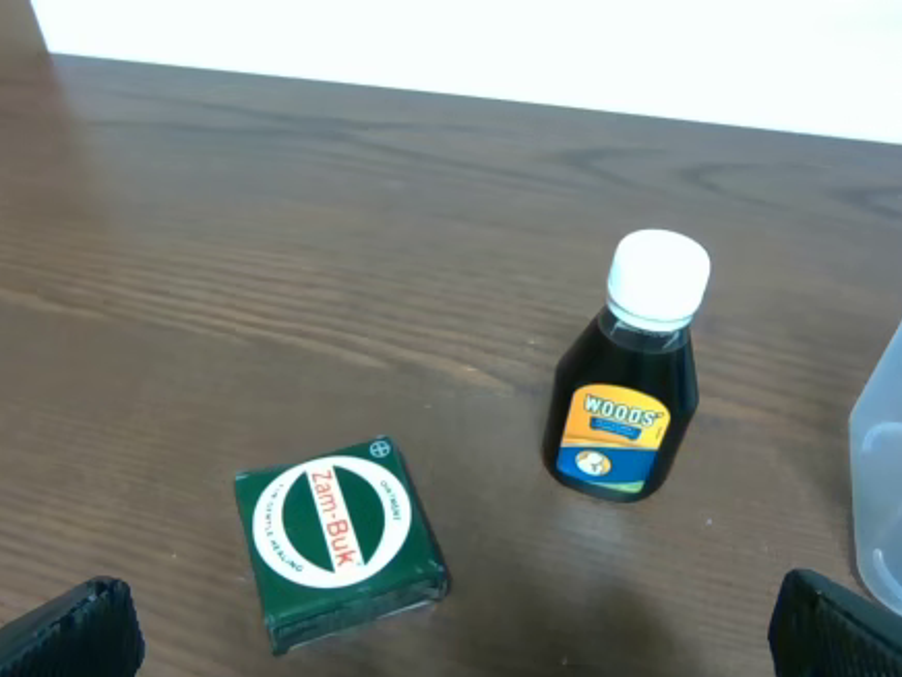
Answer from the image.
Ignoring left-right and up-down, how far ahead of the fingers along the approach axis is the white cap?

139 millimetres

Determine whether the gripper is lined up with the dark bottle to a tolerance of 40 millimetres.

no

In the image from the wrist camera, what shift lines the gripper up on the white cap?

right: 72 millimetres; up: 10 millimetres

How far ahead of the fingertips, along the gripper's axis, is the dark bottle?

141 millimetres

